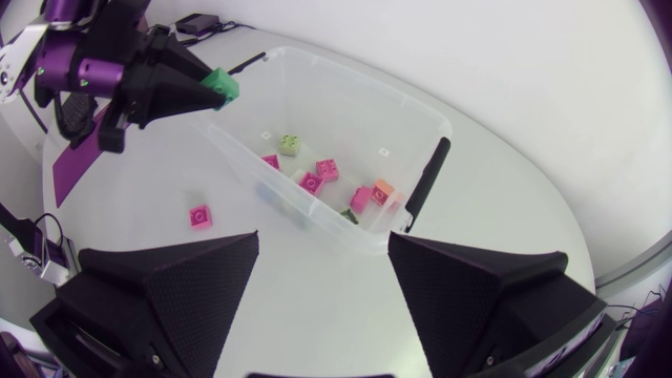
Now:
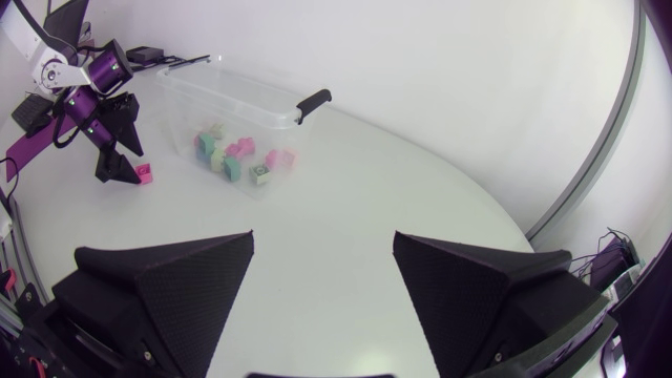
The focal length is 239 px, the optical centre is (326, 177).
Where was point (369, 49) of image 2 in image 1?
[480, 31]
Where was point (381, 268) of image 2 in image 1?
hidden
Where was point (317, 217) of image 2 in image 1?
hidden
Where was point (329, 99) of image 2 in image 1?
[447, 154]
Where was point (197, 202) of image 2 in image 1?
[269, 258]
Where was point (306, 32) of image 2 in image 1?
out of view
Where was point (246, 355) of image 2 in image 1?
out of view
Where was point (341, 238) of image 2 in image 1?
hidden
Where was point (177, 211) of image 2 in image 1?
hidden
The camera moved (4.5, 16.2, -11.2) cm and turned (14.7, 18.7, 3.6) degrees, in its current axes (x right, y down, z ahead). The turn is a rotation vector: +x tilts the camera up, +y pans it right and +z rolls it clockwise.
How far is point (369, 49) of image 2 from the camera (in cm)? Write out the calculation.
In image 1: (480, 31)
Lens distortion: too large to triangulate
Depth by eye ≈ 64.1 cm
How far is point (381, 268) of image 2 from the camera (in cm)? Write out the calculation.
In image 1: hidden, so can't triangulate
Depth by eye ≈ 35.7 cm
